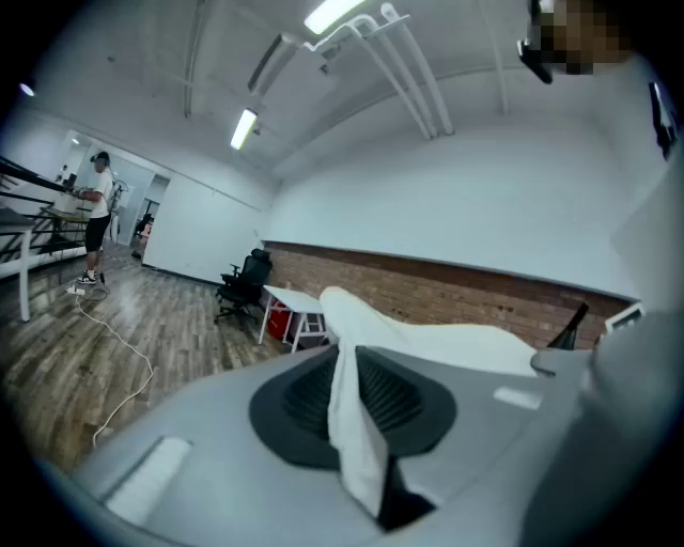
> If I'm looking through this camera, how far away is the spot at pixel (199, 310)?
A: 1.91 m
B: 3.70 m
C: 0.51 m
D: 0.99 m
A
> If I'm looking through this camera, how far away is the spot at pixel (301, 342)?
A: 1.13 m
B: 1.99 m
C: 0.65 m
B
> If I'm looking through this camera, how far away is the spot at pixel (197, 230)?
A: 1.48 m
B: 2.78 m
B
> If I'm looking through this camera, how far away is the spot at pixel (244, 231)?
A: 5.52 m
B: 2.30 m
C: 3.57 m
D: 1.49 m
C
